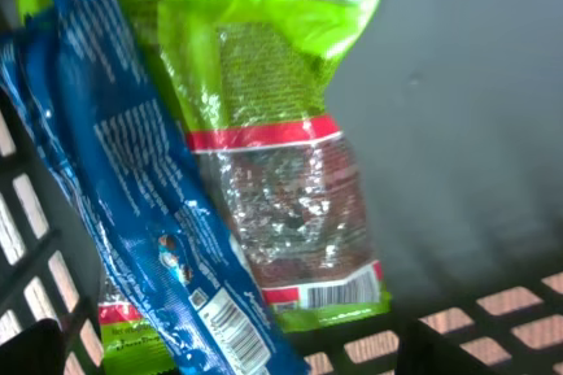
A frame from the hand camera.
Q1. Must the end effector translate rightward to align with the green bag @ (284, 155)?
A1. Yep

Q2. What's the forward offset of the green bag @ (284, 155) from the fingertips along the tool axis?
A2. Around 9.1 centimeters to go.

